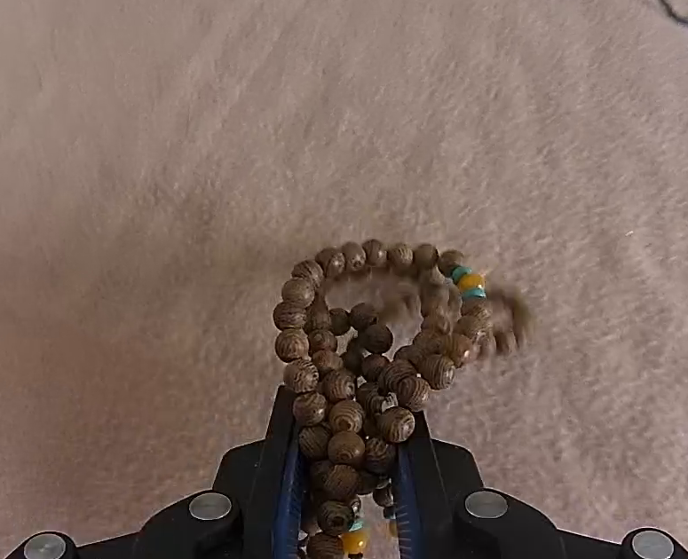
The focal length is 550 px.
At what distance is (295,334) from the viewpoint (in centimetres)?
11.6

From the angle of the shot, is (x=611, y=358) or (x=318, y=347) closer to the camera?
(x=318, y=347)

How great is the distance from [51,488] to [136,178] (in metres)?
0.109

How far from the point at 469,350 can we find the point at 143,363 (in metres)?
0.097

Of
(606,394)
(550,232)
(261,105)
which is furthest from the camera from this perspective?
(261,105)

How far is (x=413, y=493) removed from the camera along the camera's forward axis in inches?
3.35

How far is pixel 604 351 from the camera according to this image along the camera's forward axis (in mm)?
151

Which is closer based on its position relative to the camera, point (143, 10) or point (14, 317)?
point (14, 317)

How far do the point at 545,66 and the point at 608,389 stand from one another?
5.30 inches

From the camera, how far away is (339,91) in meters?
0.197

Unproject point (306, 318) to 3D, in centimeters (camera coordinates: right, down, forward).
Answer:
(-0.8, 0.9, 12.1)

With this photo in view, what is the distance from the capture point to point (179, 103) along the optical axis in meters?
0.197

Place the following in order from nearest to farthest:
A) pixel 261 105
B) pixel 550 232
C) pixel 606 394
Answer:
pixel 606 394 < pixel 550 232 < pixel 261 105

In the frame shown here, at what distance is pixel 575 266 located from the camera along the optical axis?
16.4 cm

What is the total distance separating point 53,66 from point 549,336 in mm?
234

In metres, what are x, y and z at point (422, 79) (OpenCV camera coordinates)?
(0.030, -0.077, 0.200)

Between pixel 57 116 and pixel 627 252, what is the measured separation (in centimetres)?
22.4

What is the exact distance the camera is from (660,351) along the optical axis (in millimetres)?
150

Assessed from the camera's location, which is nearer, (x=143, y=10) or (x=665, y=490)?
(x=665, y=490)

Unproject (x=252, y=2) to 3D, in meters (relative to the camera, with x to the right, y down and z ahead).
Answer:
(-0.042, -0.126, 0.224)

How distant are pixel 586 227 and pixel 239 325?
11.6 cm

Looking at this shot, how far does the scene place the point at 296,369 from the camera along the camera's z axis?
0.361 ft

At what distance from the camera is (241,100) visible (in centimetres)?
19.6
